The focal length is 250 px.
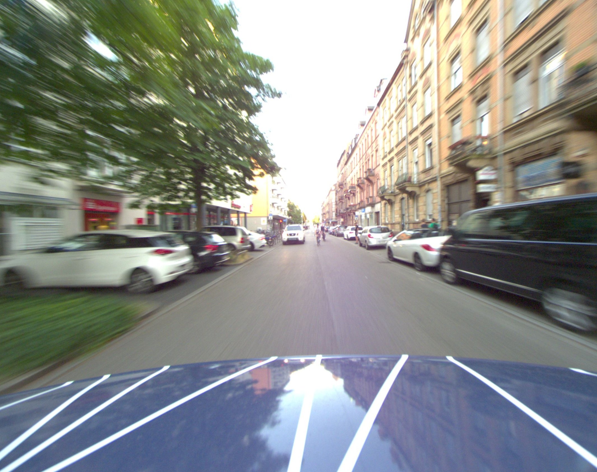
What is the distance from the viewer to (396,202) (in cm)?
2375

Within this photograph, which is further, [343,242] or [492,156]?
[343,242]

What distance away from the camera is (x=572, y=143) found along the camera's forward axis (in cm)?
720

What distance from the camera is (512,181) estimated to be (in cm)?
969

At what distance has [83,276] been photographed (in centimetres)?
614

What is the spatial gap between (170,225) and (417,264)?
19.5 m

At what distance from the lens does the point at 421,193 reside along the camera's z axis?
18205mm

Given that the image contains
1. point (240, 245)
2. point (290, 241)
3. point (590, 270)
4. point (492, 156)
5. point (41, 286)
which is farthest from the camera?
point (290, 241)

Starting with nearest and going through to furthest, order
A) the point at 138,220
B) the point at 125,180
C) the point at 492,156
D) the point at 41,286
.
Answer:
1. the point at 41,286
2. the point at 125,180
3. the point at 492,156
4. the point at 138,220

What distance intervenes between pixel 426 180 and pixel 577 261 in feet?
51.8

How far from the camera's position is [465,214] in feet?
43.2

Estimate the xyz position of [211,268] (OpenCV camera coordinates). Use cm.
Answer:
(-280, 106, 873)

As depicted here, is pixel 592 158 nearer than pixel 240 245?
Yes

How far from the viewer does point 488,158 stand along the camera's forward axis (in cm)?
1051

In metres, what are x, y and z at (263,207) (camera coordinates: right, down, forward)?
(-6.27, -5.35, 48.32)

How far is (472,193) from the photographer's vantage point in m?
12.1

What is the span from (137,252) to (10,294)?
2552mm

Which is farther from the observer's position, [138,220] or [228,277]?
[138,220]

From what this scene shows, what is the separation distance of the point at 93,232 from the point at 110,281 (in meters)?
18.0

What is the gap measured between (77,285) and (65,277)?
0.29 metres

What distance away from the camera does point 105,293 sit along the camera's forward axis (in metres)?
6.94

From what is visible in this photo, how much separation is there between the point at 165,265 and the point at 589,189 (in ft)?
39.0

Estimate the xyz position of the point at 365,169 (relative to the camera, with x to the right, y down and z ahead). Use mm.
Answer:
(10228, -10087, 37204)
